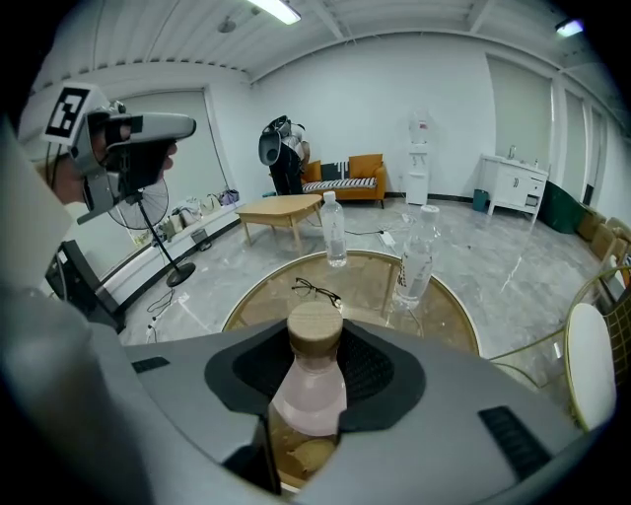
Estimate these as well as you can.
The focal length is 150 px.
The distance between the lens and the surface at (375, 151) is 204.8 cm.
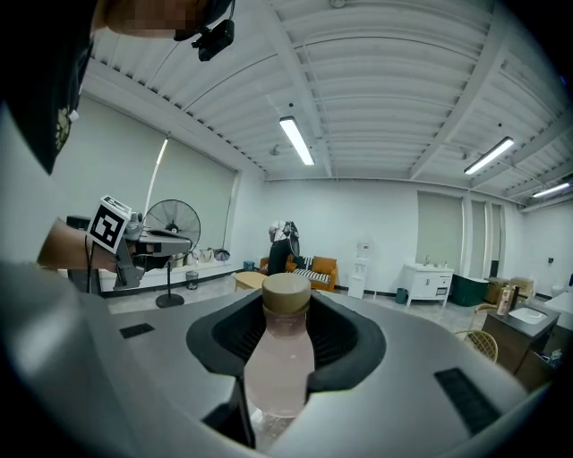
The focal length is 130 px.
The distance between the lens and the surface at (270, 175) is 391.7 cm.
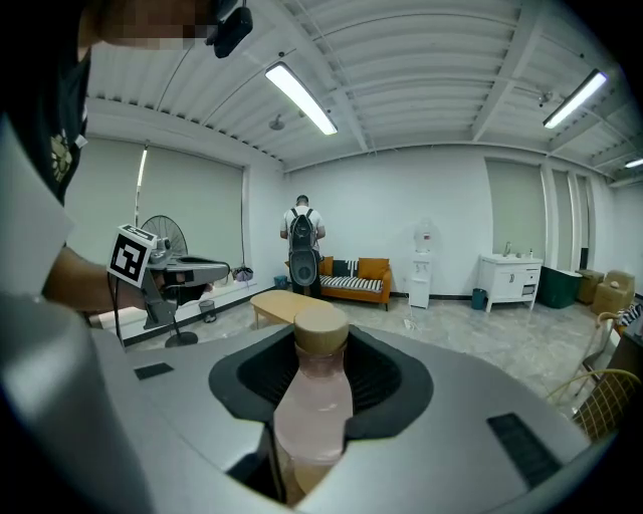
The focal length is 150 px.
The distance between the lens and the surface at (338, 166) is 284.8 cm.
